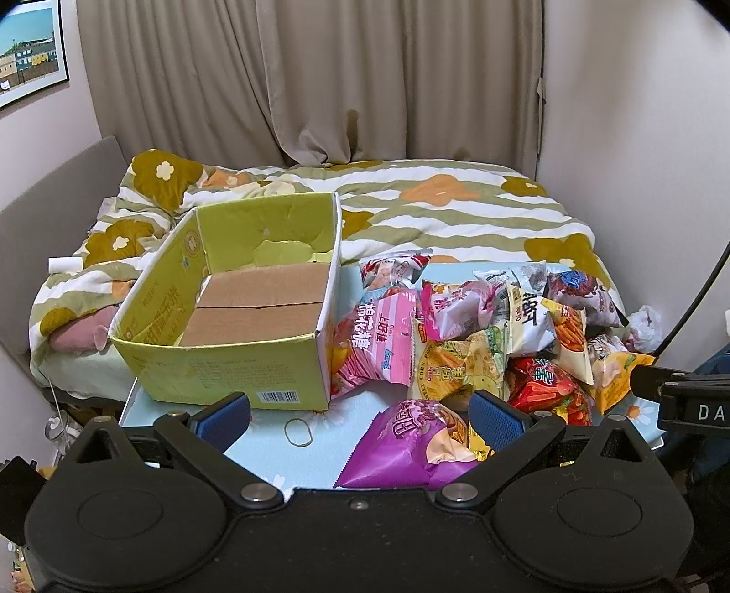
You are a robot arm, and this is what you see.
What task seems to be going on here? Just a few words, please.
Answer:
Packing snack packets into a box
Depth of the blue table seen at (x=269, y=438) minus depth of the surface at (x=114, y=426)? (Unit: centimeters) Roughly is fine. Number only.
Answer:
28
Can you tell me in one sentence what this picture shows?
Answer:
A robot gripper faces a light blue table holding an open yellow-green box and a pile of colourful snack packets, with a bed and curtains behind.
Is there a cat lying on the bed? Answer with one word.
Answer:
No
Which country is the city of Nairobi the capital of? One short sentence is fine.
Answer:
Nairobi is the capital of Kenya.
